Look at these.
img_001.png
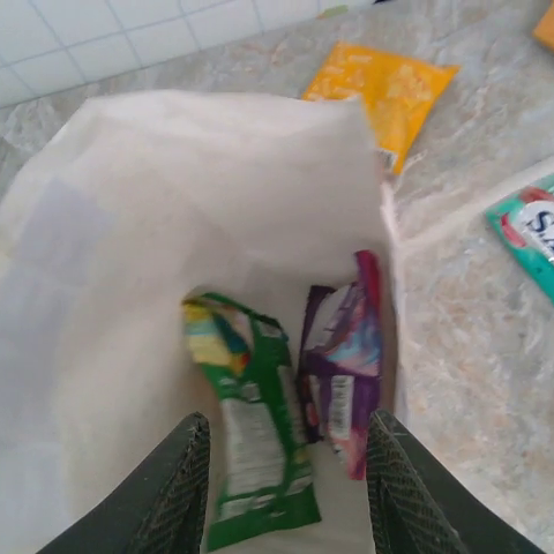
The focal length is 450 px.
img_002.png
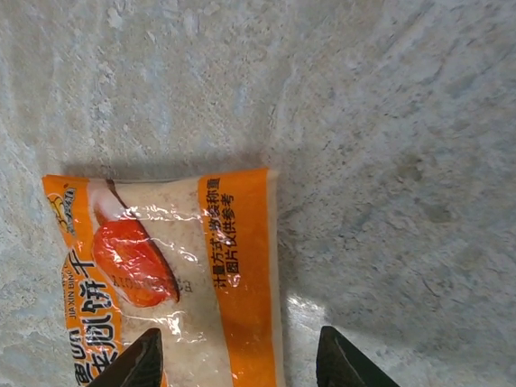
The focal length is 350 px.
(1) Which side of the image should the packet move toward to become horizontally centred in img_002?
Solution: Right.
